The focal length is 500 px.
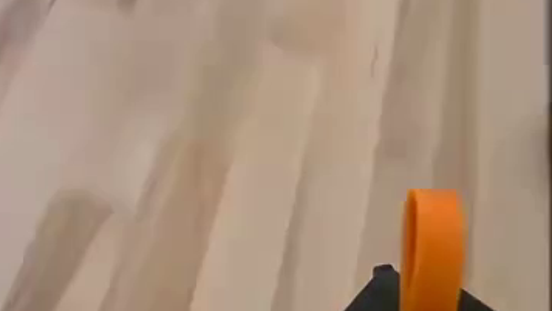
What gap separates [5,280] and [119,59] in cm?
14.4

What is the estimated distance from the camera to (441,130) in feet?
1.167

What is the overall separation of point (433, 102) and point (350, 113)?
0.223 ft

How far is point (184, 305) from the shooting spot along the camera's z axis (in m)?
0.279

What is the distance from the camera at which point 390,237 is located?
314mm

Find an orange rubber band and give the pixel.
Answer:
(433, 283)

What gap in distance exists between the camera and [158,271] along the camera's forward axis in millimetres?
285

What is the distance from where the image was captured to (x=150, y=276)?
11.18 inches

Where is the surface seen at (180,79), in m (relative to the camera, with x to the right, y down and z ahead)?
(-0.059, -0.047, 0.338)

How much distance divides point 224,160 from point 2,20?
15.4 cm

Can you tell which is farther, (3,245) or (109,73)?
(109,73)

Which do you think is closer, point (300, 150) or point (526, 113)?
point (300, 150)

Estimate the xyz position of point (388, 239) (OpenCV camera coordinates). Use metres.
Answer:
(0.073, 0.054, 0.314)

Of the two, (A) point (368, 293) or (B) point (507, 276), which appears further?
(B) point (507, 276)

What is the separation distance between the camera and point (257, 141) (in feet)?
1.078

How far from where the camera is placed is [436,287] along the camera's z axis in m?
0.070

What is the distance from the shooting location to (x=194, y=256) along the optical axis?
0.957 ft

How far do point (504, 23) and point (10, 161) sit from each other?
37.4 centimetres
